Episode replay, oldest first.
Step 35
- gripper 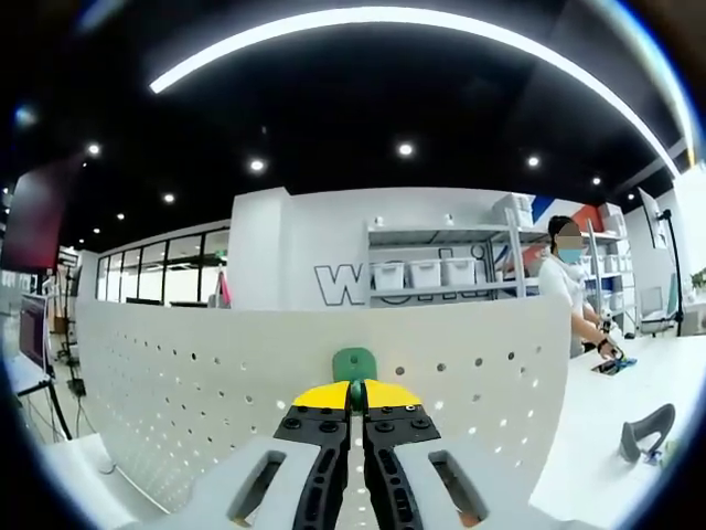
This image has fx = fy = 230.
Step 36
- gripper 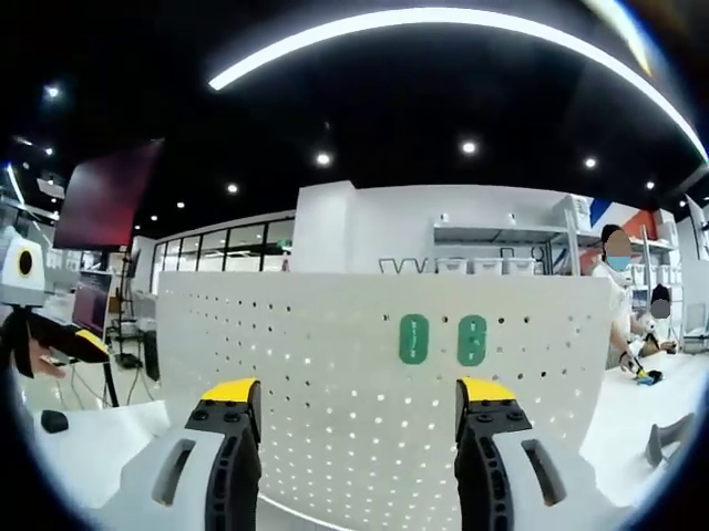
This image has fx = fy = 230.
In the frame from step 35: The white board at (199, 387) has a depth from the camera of 0.14 meters.
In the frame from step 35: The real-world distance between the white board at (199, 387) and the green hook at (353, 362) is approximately 0.13 meters.
